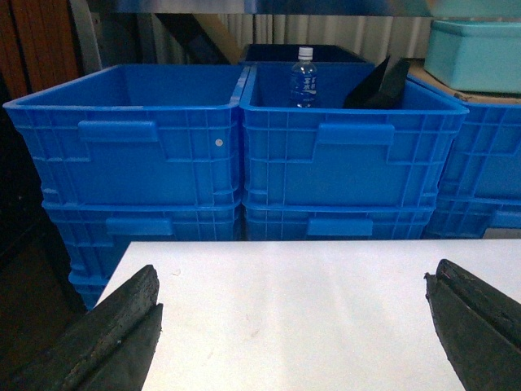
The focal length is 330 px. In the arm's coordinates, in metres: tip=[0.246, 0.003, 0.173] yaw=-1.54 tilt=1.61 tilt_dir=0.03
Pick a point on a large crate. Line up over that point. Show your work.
Large crate: pixel (124, 134)
Spot straight below the gripper: below the image
Error right in the image ≈ -0.199 m
Error up in the image ≈ 0.353 m
Image right, in the arm's axes = (cos(yaw), sin(yaw)) = (cos(-1.54), sin(-1.54)) = (0.031, -1.000)
Image up, in the arm's axes = (-sin(yaw), cos(yaw)) = (1.000, 0.031)
Move = error right × image right + error up × image up = -0.199 × (0.031, -1.000) + 0.353 × (1.000, 0.031) = (0.347, 0.210) m
Target = tip + move = (0.246, 0.003) + (0.347, 0.210) = (0.593, 0.213) m
Distance to move = √(0.347² + 0.210²) = 0.406 m
Already lined up (within 0.02 m)? 0.406 ≥ 0.02, so no
